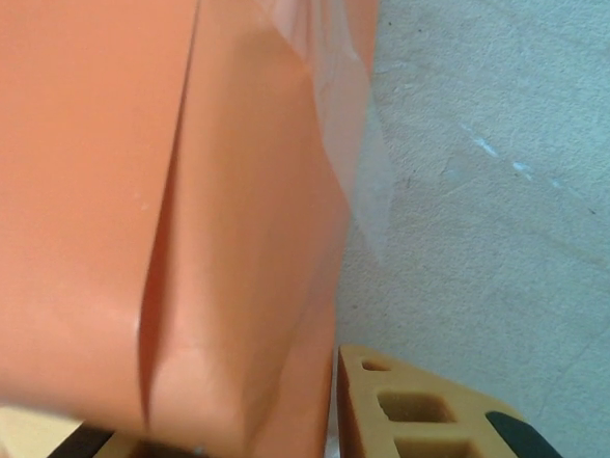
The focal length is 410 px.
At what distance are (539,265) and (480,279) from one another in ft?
0.045

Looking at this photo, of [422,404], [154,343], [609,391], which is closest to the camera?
[154,343]

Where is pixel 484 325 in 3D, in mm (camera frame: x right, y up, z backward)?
(44, -23, -100)

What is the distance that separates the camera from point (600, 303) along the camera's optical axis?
0.308ft

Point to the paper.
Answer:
(236,316)

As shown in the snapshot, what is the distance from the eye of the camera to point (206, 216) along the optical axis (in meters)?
0.052

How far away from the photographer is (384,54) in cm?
10.4

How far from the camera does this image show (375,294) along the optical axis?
0.346 feet

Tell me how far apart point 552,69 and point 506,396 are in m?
0.079

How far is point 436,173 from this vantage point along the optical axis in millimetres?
101

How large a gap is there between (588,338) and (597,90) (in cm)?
5.7

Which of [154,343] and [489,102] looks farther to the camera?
[489,102]

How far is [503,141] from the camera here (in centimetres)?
9.8

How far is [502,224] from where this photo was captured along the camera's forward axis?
98 millimetres

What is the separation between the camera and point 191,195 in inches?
2.02

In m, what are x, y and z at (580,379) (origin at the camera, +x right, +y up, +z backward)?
(0.064, -0.035, -0.095)

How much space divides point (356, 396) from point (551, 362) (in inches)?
2.20
